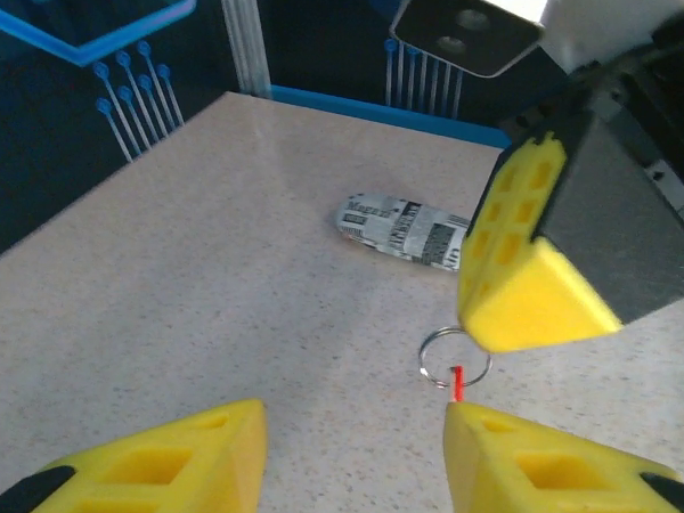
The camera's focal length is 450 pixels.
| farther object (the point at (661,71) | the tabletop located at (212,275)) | the tabletop located at (212,275) |
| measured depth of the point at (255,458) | 3.4 inches |
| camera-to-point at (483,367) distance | 14.9 inches |
